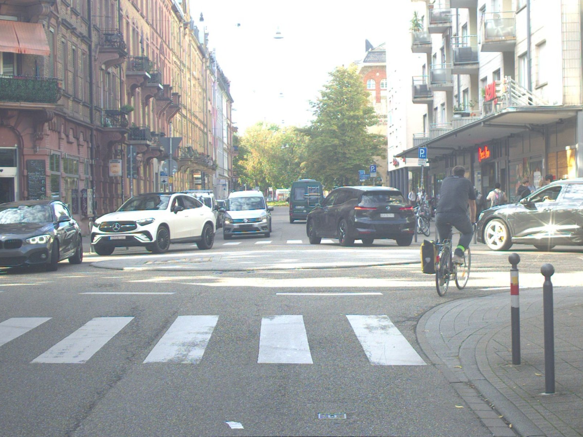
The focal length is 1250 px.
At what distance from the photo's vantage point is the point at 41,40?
4087cm

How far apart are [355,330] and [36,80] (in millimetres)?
28931

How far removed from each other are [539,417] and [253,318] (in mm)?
6781

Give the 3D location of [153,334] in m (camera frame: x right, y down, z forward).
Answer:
(-1.45, 1.22, 13.18)

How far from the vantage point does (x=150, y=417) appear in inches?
332

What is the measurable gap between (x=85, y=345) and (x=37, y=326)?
179cm

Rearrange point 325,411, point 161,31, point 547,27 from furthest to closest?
point 161,31 > point 547,27 > point 325,411

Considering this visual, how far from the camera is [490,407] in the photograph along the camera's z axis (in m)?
8.98

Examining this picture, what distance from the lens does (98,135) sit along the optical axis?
168 ft

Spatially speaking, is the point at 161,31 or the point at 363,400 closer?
the point at 363,400

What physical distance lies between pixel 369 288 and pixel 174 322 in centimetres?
519

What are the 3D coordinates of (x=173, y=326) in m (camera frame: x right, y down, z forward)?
(-1.32, 1.21, 14.03)

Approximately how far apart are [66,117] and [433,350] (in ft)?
109

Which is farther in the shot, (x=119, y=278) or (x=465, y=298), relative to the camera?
(x=119, y=278)

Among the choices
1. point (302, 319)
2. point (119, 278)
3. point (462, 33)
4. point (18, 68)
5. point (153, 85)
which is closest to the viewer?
point (302, 319)

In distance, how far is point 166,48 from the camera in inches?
3098

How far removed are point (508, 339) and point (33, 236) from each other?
1395 centimetres

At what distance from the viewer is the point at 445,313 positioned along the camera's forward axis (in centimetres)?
1539

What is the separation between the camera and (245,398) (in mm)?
9236

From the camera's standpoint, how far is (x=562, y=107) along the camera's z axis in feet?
113

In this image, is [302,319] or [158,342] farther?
[302,319]

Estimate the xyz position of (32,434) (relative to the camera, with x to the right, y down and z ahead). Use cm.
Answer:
(-164, 137, 795)

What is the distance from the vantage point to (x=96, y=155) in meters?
51.1
